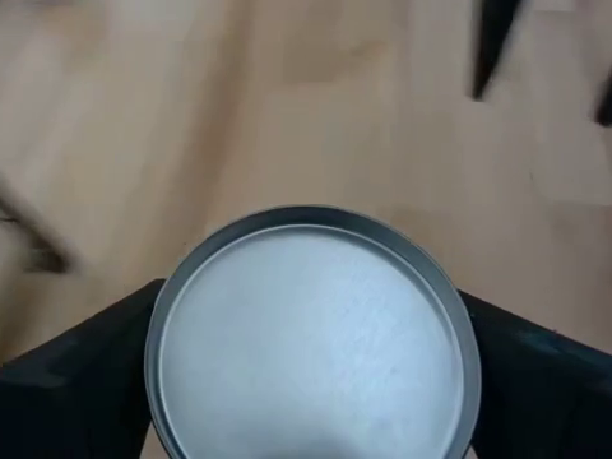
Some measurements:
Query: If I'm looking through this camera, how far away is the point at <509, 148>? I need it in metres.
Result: The range from the camera to the point at <509, 148> is 0.289 m.
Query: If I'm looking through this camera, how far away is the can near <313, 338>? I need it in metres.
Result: The range from the camera to the can near <313, 338> is 0.091 m.
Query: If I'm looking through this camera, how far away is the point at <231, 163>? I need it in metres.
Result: The range from the camera to the point at <231, 163> is 0.277 m.
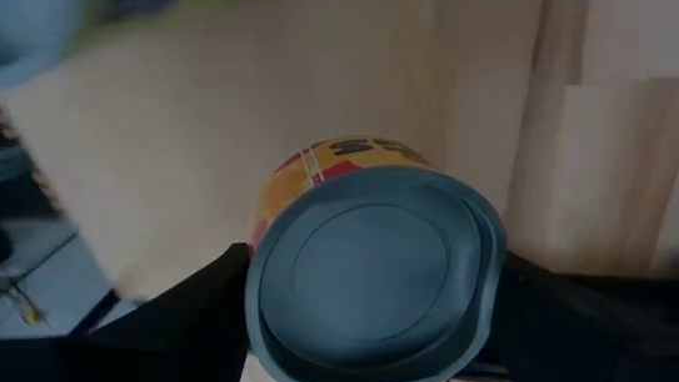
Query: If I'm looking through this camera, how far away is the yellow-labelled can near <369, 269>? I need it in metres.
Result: The range from the camera to the yellow-labelled can near <369, 269> is 0.099 m.
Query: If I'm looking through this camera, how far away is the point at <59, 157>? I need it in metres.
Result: The range from the camera to the point at <59, 157> is 0.195 m.
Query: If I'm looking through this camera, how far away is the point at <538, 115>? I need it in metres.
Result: The range from the camera to the point at <538, 115> is 0.172 m.
